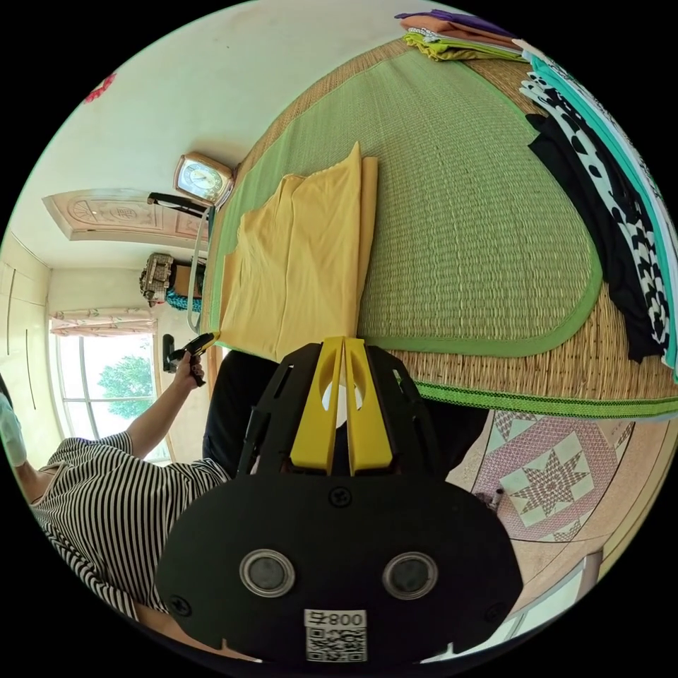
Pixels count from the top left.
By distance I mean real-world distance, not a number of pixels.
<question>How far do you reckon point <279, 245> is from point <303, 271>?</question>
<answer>about 118mm</answer>
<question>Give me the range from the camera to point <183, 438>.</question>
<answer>about 2526mm</answer>
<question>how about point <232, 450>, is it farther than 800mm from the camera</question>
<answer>no</answer>
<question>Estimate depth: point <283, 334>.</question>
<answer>about 345mm</answer>
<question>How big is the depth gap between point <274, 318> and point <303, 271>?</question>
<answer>about 72mm</answer>
